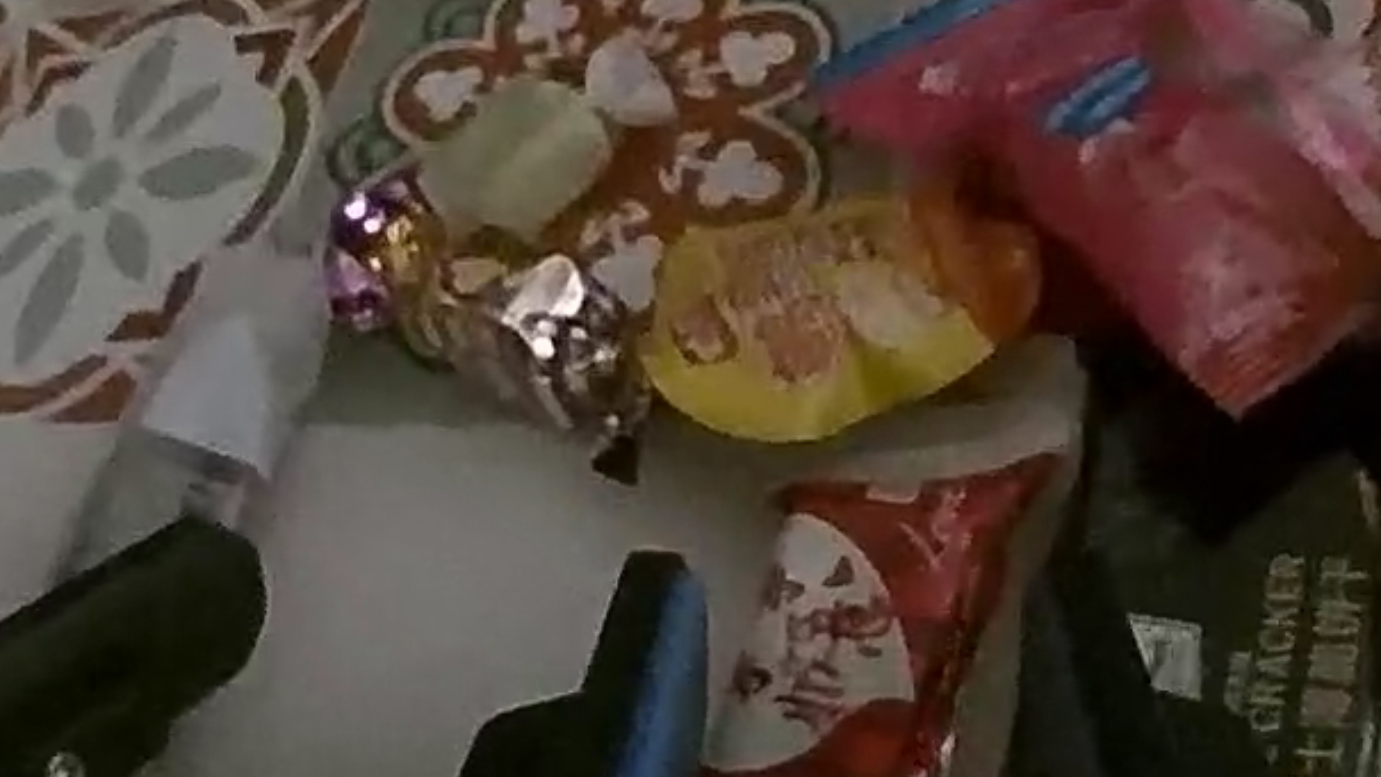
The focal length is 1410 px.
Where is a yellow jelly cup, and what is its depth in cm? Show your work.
Position in the image: (810, 329)
Edge pixels: (635, 360), (1041, 272)
Apparent span = √((1041 - 635)² + (360 - 272)²) = 415 px
Real span ≈ 4.7 cm
Distance from the camera = focal length · real span / apparent span = 1410 · 4.7 / 415 = 16.0 cm
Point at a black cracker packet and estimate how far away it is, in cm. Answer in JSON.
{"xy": [1265, 650], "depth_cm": 12.7}
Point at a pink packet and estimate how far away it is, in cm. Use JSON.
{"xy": [1161, 169], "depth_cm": 14.8}
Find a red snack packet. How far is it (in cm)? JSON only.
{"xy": [864, 693], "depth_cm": 12.2}
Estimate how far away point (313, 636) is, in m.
0.154
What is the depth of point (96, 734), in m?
0.105
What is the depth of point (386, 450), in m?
0.170
